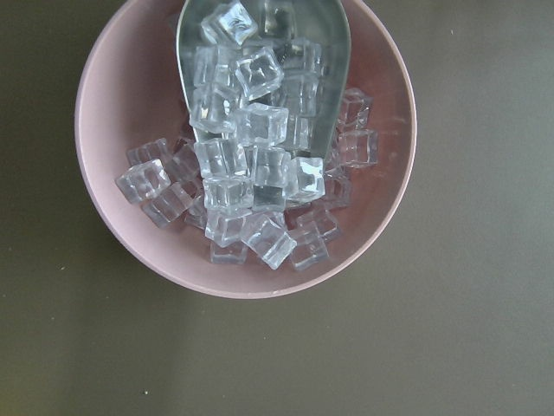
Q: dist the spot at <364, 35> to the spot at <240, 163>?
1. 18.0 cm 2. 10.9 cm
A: 2.
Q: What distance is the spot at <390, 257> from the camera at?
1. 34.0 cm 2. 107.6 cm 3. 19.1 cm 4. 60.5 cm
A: 1.
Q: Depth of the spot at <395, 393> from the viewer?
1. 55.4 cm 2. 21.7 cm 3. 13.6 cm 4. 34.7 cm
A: 4.
